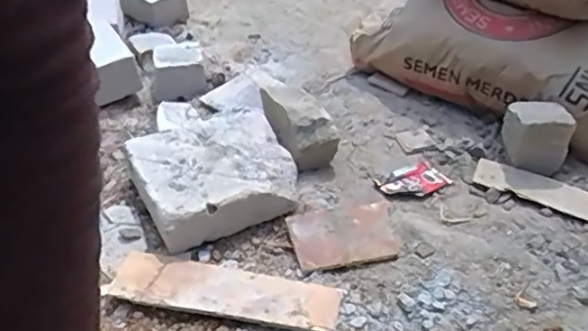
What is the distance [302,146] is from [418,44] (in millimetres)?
323

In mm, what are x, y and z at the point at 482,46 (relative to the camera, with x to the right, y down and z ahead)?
(328, -206, 1044)

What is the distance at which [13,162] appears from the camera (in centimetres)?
24.0

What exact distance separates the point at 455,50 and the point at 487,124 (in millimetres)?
143

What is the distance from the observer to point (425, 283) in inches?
30.97

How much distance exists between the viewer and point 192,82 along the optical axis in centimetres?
112.5

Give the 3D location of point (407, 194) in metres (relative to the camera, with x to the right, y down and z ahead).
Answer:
(0.178, 0.045, 0.931)

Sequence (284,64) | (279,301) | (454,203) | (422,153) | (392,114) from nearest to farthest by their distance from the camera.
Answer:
(279,301)
(454,203)
(422,153)
(392,114)
(284,64)

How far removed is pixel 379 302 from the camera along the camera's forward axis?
0.768 meters

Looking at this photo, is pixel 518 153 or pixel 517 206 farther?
pixel 518 153

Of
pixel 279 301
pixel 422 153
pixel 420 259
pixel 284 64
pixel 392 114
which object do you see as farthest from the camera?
pixel 284 64

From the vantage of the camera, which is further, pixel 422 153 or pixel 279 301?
pixel 422 153

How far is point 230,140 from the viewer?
92.8 centimetres

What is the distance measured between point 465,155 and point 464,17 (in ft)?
0.840

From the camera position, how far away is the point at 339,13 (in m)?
1.475

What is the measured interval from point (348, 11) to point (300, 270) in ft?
2.808

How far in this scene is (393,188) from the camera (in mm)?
943

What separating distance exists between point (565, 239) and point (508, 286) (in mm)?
144

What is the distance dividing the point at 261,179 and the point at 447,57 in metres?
0.438

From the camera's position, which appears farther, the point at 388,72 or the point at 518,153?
the point at 388,72

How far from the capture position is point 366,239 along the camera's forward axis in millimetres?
839

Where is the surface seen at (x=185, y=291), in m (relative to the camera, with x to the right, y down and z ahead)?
(-0.138, 0.161, 0.759)

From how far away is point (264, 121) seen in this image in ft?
3.231
